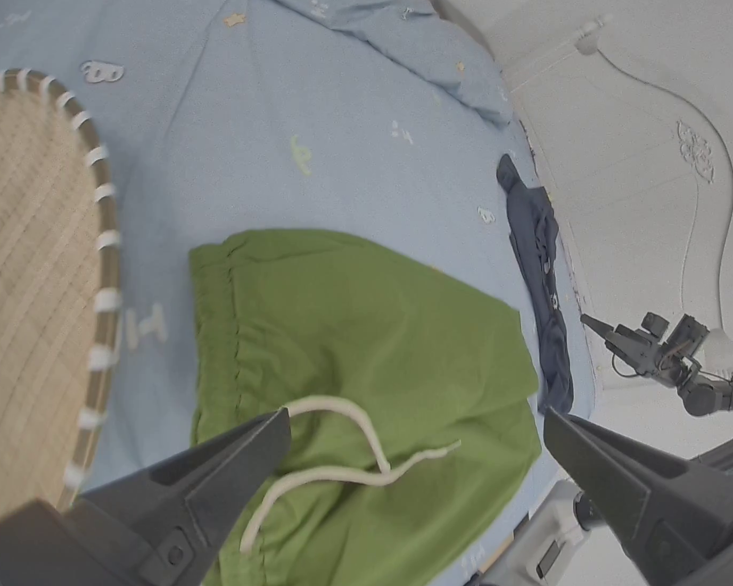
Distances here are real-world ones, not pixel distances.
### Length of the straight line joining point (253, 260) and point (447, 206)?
32.6 cm

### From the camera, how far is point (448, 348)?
29.5 cm

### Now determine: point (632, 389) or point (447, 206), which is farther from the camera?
point (632, 389)

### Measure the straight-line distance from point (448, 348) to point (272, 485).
21.6 cm

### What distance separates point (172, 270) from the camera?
19.4 cm

